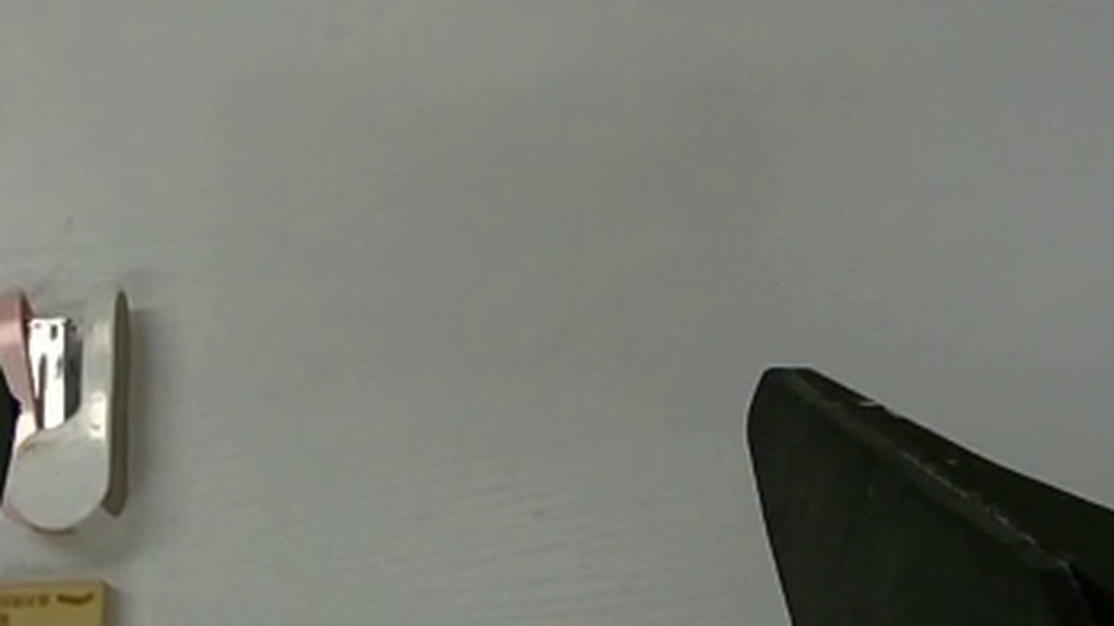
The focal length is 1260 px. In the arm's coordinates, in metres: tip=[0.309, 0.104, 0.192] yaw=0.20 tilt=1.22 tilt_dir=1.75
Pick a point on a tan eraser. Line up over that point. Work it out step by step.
Tan eraser: pixel (39, 624)
Where the gripper would land: (338, 560)
Gap right in the image ≈ -0.074 m
Gap up in the image ≈ -0.017 m
Image right, in the arm's axes = (cos(yaw), sin(yaw)) = (cos(0.20), sin(0.20)) = (0.980, 0.199)
Image up, in the arm's axes = (-sin(yaw), cos(yaw)) = (-0.199, 0.980)
Move = gap right · image right + gap up · image up = -0.074 · (0.980, 0.199) + (-0.017) · (-0.199, 0.980) = (-0.069, -0.031) m
Goal = tip + move = (0.309, 0.104) + (-0.069, -0.031) = (0.240, 0.073) m
Distance to move = √((-0.069)² + (-0.031)²) = 0.076 m
Lined up before the move (within 0.02 m)? 0.076 ≥ 0.02, so no
